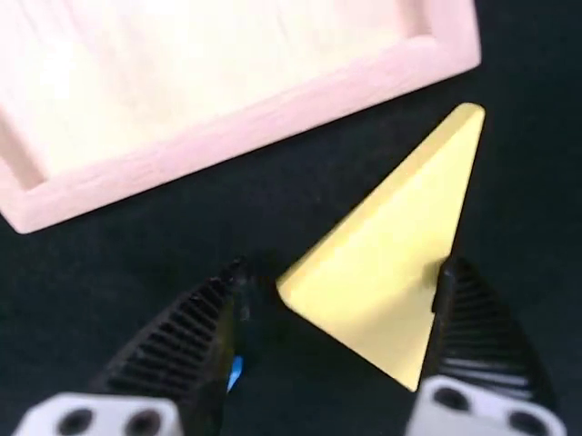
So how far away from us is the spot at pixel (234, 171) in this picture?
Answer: 111 mm
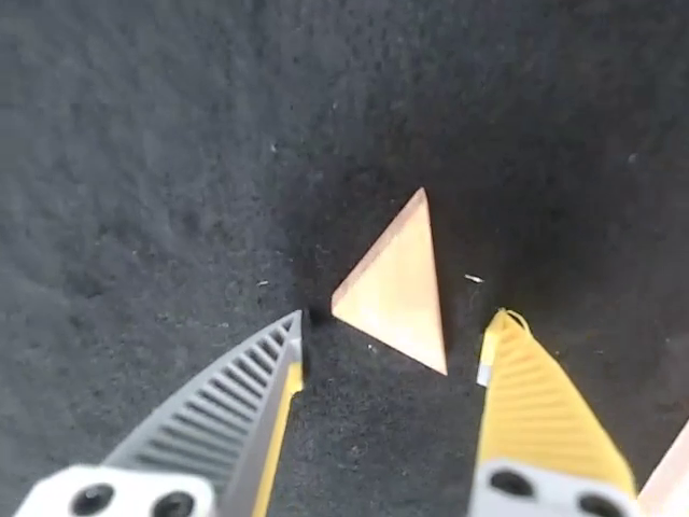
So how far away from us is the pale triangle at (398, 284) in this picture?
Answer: 109 mm
